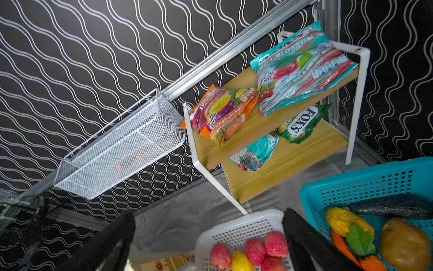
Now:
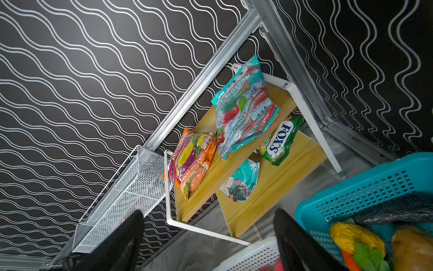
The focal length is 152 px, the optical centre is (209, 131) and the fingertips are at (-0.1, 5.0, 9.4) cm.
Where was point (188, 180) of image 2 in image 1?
[223, 127]
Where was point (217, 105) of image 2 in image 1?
[261, 64]
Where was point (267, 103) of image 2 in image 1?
[341, 60]
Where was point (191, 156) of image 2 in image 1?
[228, 105]
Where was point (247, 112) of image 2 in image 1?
[309, 69]
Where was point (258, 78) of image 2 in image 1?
[325, 39]
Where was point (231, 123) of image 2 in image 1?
[285, 78]
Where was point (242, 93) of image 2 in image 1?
[303, 51]
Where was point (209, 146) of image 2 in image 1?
[250, 100]
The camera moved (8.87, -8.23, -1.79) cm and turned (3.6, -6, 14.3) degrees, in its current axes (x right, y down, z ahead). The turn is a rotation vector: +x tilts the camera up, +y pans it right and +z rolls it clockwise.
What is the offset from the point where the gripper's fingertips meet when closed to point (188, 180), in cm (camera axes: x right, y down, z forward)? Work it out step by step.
Match in image 1: (223, 127)
Lens distortion: small
Without the rotation = (223, 127) rotated by (-3.6, 6, -14.3) degrees = (239, 131)
Shift in x = 239 - 188 = 51 px
Pixels from centre = 239 - 209 = 30 px
Depth = (focal length * move right - pixels from centre * move ahead) / shift = (152 * 8.87 - 30 * (-1.79)) / 51 = (1348.24 - (-53.7)) / 51 = 1401.94 / 51 = 27.5 cm
Right of the camera ~ -3.8 cm
Down from the camera ~ 8.3 cm
From the fingertips = (right, down, depth) - fingertips = (-3.8, 8.3, 27.5) - (-0.1, 5.0, 9.4) = (-3.7, 3.3, 18.1) cm
Between the fingers? no
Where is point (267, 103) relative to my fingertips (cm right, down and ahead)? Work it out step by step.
Match in image 1: (341, 60)
Lens distortion: small
Without the rotation = (341, 60) rotated by (-3.6, 6, -14.3) degrees = (343, 31)
Shift in x = 343 - 267 = 76 px
Pixels from centre = 343 - 209 = 134 px
Depth = (focal length * move right - pixels from centre * move ahead) / shift = (152 * 8.87 - 134 * (-1.79)) / 76 = (1348.24 - (-239.86)) / 76 = 1588.1 / 76 = 20.9 cm
Right of the camera ~ 8.0 cm
Down from the camera ~ -3.6 cm
From the fingertips = (right, down, depth) - fingertips = (8.0, -3.6, 20.9) - (-0.1, 5.0, 9.4) = (8.1, -8.6, 11.5) cm
Between the fingers? no
